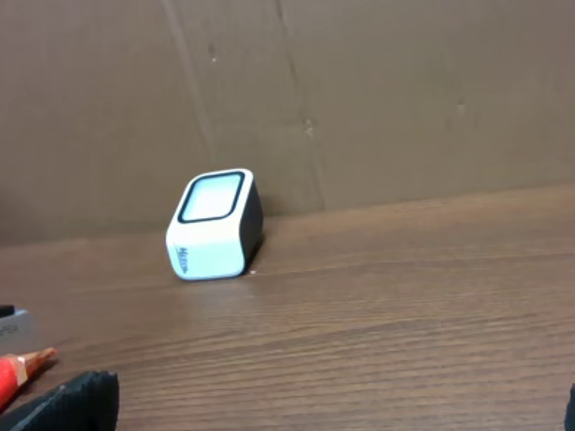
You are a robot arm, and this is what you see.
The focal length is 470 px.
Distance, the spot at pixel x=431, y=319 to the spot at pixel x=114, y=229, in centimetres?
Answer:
approximately 56.0 centimetres
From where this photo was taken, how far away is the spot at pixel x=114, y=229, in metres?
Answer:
approximately 0.781 metres
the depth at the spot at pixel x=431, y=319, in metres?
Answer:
approximately 0.387 metres
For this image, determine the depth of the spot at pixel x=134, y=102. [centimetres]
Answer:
approximately 66.9 centimetres
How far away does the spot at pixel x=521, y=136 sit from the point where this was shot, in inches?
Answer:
approximately 21.3 inches
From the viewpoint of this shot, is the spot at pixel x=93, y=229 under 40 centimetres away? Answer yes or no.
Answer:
no
